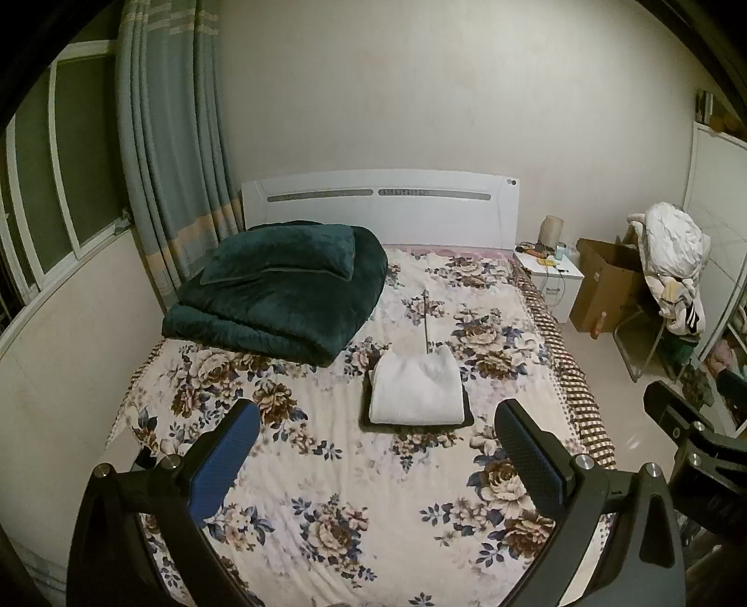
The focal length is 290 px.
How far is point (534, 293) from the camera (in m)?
1.236
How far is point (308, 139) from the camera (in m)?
1.448
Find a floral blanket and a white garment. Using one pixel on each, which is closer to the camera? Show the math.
Floral blanket: at (335, 513), depth ≈ 55.0 cm
White garment: at (416, 391), depth ≈ 73.2 cm
Depths: 55.0 < 73.2
Closer to the camera: floral blanket
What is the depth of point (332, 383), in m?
0.878
